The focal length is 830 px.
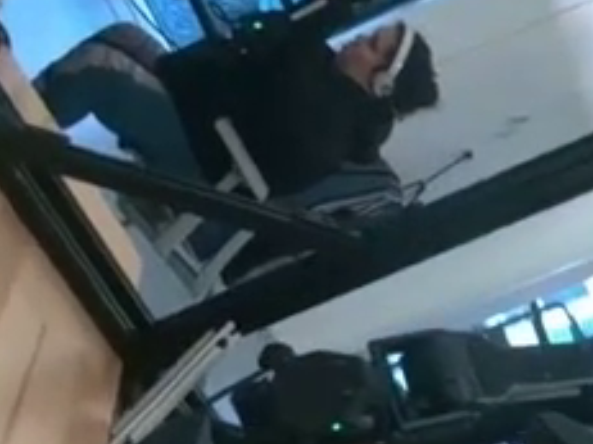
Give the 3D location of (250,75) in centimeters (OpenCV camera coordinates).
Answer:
(-11.8, -37.2, 219.6)

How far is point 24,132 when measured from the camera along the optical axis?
2.140 feet

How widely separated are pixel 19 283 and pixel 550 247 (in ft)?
14.392

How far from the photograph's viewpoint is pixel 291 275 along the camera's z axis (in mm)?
712

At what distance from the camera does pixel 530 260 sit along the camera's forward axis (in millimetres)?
4705

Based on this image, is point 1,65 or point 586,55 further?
point 586,55

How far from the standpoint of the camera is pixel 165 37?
2.327 metres

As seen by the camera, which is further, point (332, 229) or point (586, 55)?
point (586, 55)

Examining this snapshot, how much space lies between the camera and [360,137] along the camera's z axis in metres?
2.278

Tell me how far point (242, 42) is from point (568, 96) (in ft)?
9.650

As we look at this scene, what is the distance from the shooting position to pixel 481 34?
4.559m

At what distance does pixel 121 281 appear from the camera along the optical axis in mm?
747

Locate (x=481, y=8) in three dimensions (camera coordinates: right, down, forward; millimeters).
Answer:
(984, -1121, 4534)

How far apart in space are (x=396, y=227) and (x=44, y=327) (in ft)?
0.960

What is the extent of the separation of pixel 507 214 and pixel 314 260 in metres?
0.165

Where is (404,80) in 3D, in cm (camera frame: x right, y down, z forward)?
(29.5, -37.9, 231.3)

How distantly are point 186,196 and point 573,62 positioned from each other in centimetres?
430.1

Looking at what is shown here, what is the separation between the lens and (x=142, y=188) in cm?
66.6

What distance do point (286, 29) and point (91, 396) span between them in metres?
1.630

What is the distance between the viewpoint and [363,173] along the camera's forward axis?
93.74 inches
